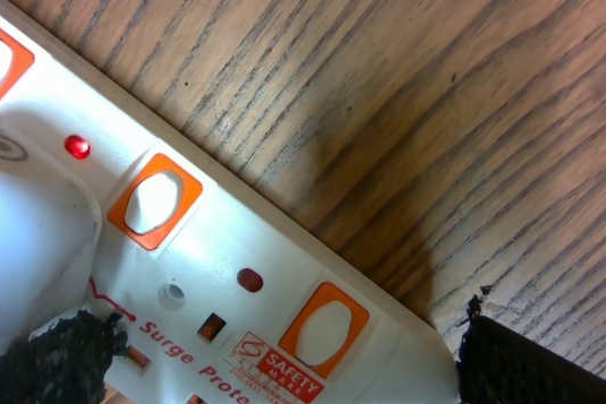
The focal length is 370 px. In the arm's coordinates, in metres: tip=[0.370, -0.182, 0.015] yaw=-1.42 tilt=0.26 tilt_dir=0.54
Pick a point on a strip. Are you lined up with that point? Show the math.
Strip: pixel (257, 260)
Spot straight below the gripper: (287, 336)
Error right in the picture ≈ -0.008 m
Error up in the picture ≈ 0.019 m
Picture right, in the arm's axes = (cos(yaw), sin(yaw)) = (cos(-1.42), sin(-1.42)) = (0.150, -0.989)
Picture up, in the arm's axes = (-sin(yaw), cos(yaw)) = (0.989, 0.150)
Move = error right · picture right + error up · picture up = -0.008 · (0.150, -0.989) + 0.019 · (0.989, 0.150) = (0.018, 0.011) m
Goal = tip + move = (0.370, -0.182) + (0.018, 0.011) = (0.388, -0.171) m
Distance to move = √(0.018² + 0.011²) = 0.021 m
Lined up (within 0.02 m)? 0.021 ≥ 0.02, so no
